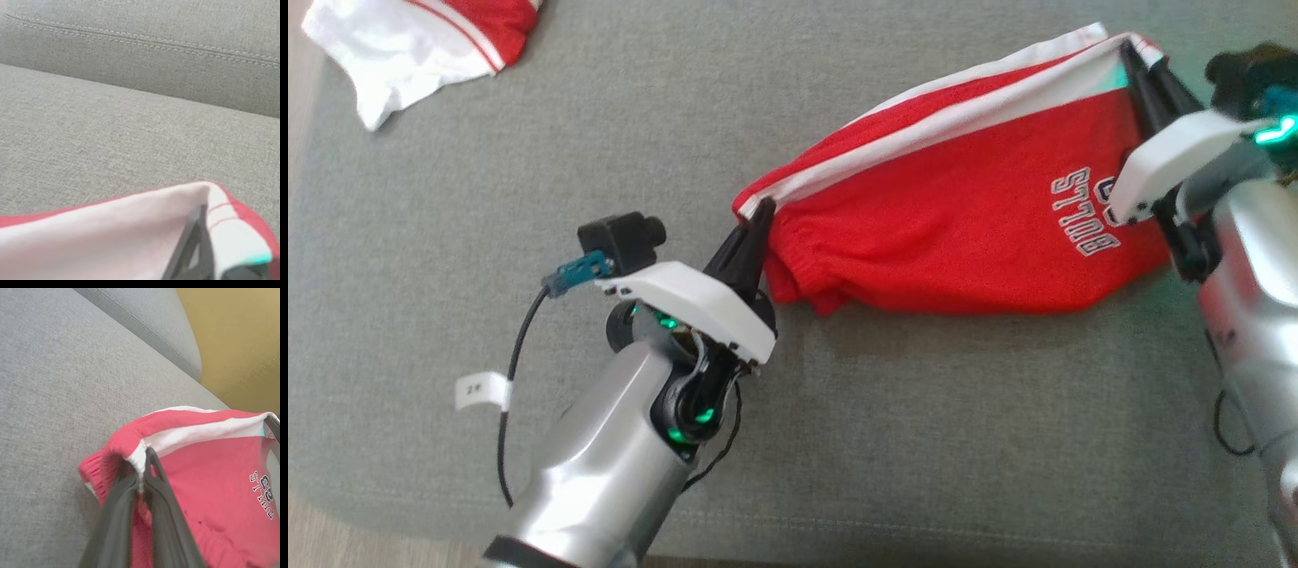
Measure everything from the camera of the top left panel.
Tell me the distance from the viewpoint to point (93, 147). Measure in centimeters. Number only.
24.0
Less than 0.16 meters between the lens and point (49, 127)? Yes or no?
no
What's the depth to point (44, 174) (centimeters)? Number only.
22.0
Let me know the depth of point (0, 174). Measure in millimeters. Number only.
223
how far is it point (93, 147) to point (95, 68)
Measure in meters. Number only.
0.237
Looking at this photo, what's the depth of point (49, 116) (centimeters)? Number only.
27.3
